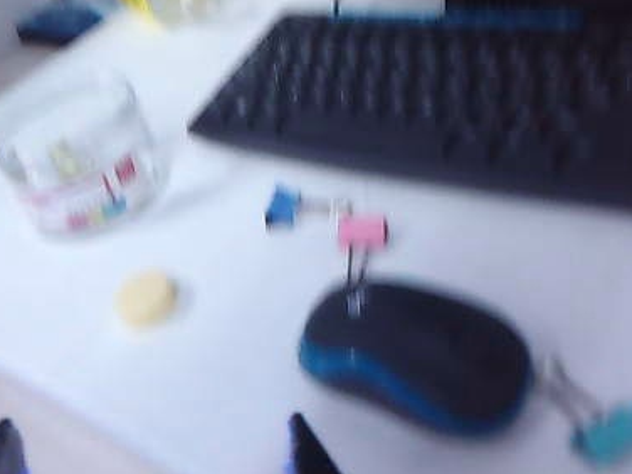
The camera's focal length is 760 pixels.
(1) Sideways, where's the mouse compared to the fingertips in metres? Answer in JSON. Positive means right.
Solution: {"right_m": 0.085}
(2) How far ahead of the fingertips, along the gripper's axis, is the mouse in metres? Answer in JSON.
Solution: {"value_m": 0.151}
